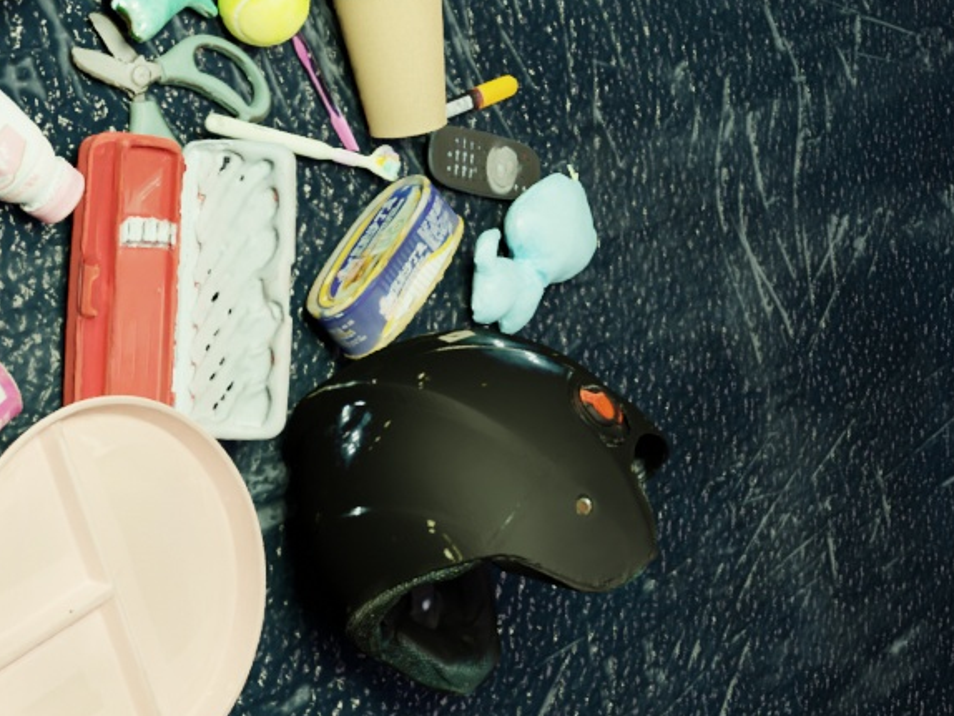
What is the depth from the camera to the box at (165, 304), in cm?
101.4
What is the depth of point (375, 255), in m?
1.117
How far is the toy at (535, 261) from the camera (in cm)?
126.7
